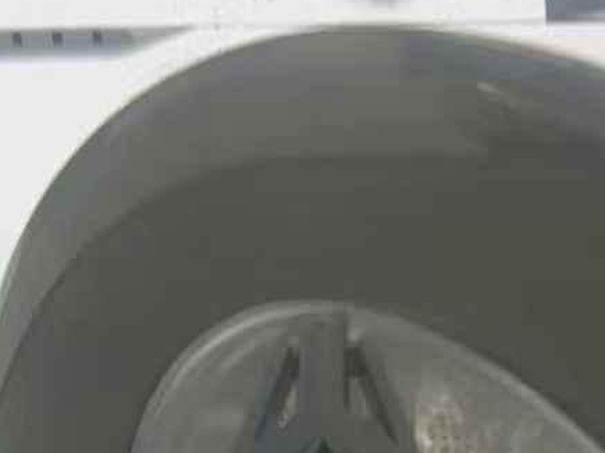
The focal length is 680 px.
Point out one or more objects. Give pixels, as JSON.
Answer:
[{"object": "door", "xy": [566, 281]}]

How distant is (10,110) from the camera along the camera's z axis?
36.4cm

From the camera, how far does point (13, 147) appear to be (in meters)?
0.367

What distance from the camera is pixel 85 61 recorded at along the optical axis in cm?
36.2

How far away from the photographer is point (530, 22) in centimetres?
37.0

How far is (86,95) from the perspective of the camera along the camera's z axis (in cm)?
36.3

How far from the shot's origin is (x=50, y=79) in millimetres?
362

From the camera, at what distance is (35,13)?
14.02 inches
